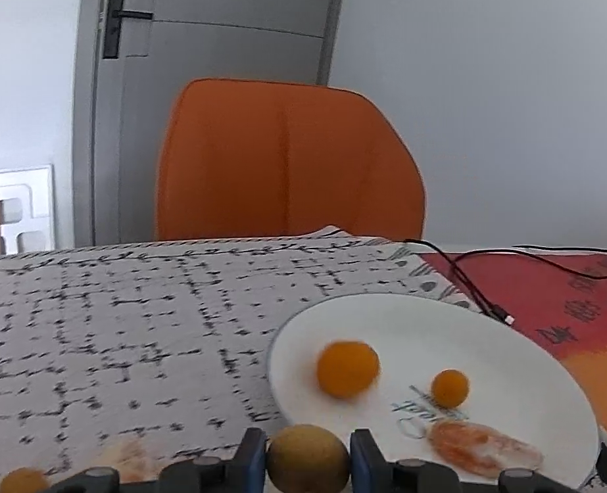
1. In this picture, how far from the camera is the point at (348, 276) in cm? Roughly is fine. Return JSON.
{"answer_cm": 46}
2. how much farther is the orange chair at pixel (290, 162) compared to the white plate at pixel (546, 386)
Give it in cm. Roughly is fine. Return JSON.
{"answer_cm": 52}
3. What's the distance between the small orange ball at pixel (449, 389) and the white plate at pixel (546, 386) in cm? Roughly is fine. Return JSON.
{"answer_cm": 7}
4. Which of the big orange ball at pixel (347, 369) and the point at (16, 10) is at the front, depth-wise? Return JSON.
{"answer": "big orange ball at pixel (347, 369)"}
5. Less than 8 centimetres between the lens and the kiwi at pixel (308, 461)? Return JSON.
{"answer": false}
6. What's the camera depth reading for the small orange ball at pixel (449, 389) in cm? Roughly is fine. Return JSON.
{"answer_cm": 29}
7. The point at (68, 53) — depth in cm? Roughly is fine. Return JSON.
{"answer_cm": 136}
8. Camera distance of the point at (336, 190) in cm? Roughly is fine. Return JSON.
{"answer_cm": 84}
